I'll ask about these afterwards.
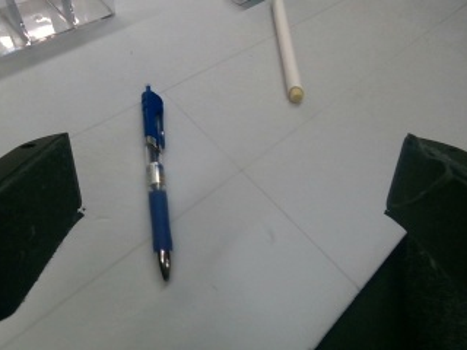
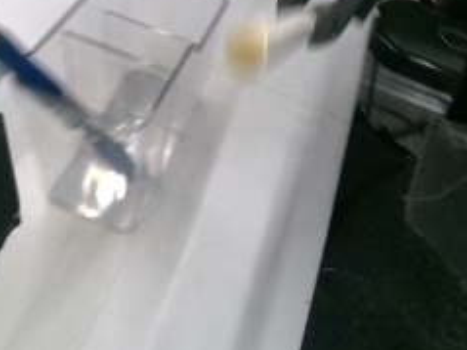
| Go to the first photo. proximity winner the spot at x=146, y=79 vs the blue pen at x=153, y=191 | The blue pen at x=153, y=191 |
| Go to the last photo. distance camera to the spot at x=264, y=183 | 29 cm |
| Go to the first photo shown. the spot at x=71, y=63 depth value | 25 cm |
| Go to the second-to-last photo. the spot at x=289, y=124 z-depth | 26 cm |
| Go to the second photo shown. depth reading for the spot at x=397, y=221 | 32 cm |
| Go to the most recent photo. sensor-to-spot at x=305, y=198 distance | 29 cm |
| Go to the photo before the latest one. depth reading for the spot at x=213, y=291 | 18 cm |
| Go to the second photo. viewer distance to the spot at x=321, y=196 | 29 cm |
